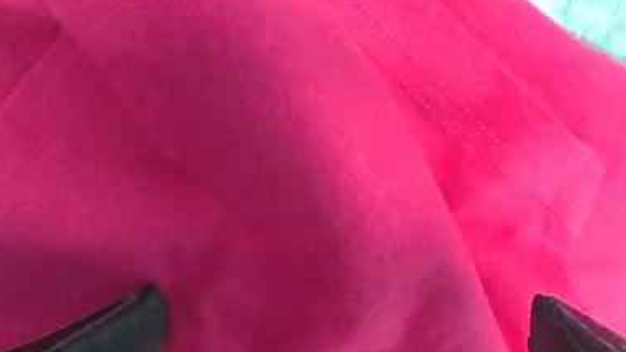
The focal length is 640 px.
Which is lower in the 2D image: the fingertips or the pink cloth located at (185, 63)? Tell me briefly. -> The fingertips are lower in the 2D image.
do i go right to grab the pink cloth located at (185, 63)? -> Nope
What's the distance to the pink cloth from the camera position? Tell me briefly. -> It's about 12.9 cm away.
